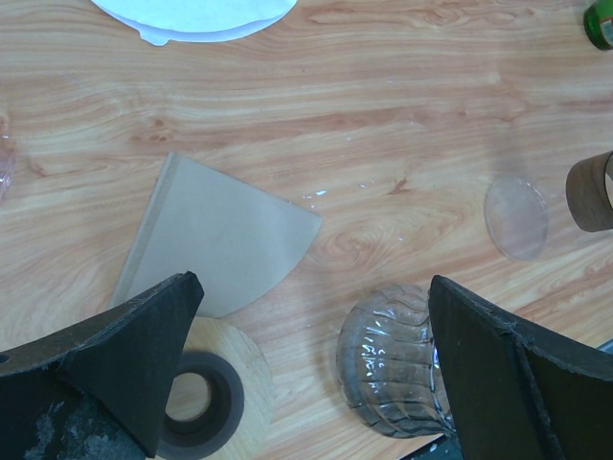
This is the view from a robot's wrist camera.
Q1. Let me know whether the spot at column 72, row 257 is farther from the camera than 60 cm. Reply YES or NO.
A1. NO.

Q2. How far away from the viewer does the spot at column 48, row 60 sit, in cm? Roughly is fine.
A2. Depth: 26 cm.

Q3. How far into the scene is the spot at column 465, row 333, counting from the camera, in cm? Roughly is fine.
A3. Roughly 11 cm from the viewpoint.

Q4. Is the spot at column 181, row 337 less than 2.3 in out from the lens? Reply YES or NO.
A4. NO.

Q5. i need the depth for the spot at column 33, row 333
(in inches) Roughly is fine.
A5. Estimated at 9 in.

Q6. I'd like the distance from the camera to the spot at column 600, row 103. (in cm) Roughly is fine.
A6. That's 49 cm.

